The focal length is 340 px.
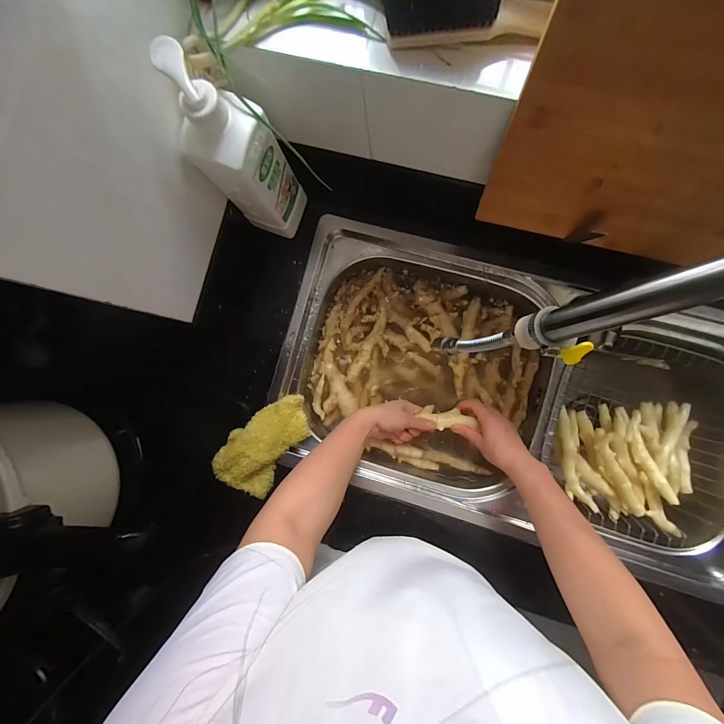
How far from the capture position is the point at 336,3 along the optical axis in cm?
32.9

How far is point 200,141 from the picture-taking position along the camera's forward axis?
0.36 m

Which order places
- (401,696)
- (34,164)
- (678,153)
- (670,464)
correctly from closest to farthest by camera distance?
(401,696)
(34,164)
(678,153)
(670,464)

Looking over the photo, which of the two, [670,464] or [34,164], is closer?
[34,164]

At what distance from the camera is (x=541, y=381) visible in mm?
564

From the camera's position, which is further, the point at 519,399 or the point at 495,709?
the point at 519,399

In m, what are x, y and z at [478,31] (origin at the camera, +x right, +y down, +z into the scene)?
(0.107, -0.305, 0.307)

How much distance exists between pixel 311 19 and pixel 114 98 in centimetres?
20.5

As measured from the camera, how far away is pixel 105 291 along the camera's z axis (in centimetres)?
34.9

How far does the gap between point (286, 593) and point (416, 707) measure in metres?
0.12

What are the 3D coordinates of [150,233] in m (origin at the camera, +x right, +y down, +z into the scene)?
(-0.241, -0.148, 0.391)

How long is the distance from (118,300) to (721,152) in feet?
1.96

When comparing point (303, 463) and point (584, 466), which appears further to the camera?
point (584, 466)

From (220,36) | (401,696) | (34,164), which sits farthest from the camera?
(220,36)

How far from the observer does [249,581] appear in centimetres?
28.3

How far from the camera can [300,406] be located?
1.834ft

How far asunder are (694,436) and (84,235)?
891 millimetres

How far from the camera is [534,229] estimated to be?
426 mm

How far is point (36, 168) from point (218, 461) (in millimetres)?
405

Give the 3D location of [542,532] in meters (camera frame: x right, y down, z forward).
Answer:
(0.227, 0.214, 0.428)

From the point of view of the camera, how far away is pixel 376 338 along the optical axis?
611 millimetres

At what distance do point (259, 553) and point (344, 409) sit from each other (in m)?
0.32

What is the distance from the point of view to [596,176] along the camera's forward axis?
34.6 centimetres
